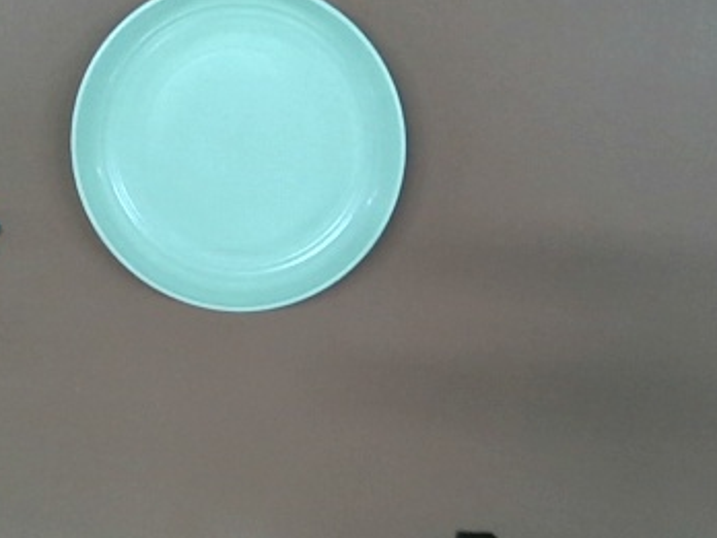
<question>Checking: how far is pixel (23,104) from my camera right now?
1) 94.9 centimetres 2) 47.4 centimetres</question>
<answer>2)</answer>
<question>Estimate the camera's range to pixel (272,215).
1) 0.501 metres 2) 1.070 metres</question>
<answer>1)</answer>
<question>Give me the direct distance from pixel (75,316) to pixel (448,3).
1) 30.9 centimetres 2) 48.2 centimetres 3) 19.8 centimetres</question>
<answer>1)</answer>
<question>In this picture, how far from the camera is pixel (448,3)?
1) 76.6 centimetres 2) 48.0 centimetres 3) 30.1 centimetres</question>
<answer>2)</answer>
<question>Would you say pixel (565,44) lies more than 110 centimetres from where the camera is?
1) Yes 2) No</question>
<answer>2)</answer>
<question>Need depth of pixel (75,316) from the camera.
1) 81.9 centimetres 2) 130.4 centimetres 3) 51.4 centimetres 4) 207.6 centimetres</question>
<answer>3)</answer>
